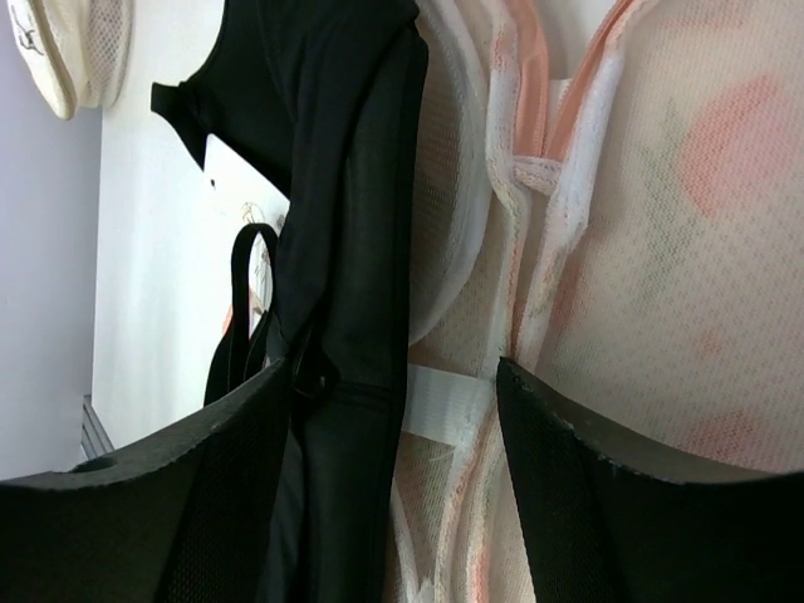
Question: Hooking the bag seen at (x=655, y=189) and towing it rightward across the picture would take it which way, toward the centre or away from the centre?
Answer: away from the centre

Question: Which side edge of the image is the bag seen at (x=655, y=189) close to, left or right?
Answer: right

